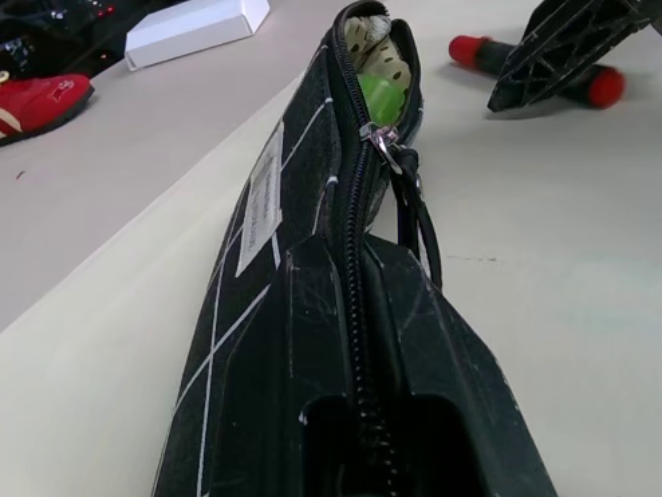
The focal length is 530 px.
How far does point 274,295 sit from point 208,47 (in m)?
0.58

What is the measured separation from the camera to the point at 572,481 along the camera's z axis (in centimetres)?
13.8

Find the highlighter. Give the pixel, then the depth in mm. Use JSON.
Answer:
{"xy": [377, 93], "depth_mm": 180}

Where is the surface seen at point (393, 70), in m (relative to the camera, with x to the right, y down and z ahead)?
(0.022, -0.064, 0.189)

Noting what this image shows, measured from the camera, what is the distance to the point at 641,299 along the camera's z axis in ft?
0.56

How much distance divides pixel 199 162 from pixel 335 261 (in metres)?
0.29

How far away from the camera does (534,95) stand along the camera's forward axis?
26.1cm

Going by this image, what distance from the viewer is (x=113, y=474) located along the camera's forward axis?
17.9cm

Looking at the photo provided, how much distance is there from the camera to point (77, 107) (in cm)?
54.9

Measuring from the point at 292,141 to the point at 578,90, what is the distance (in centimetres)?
16.3

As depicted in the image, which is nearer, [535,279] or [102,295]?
[535,279]

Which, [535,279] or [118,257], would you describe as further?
[118,257]

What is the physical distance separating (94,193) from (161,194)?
0.07 metres

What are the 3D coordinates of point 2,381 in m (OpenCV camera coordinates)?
(-0.154, 0.063, 0.239)

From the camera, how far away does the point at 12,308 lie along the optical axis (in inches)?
11.27

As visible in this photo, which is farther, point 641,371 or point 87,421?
point 87,421

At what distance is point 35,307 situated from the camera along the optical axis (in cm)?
27.9

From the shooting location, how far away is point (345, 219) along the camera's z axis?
0.10 m
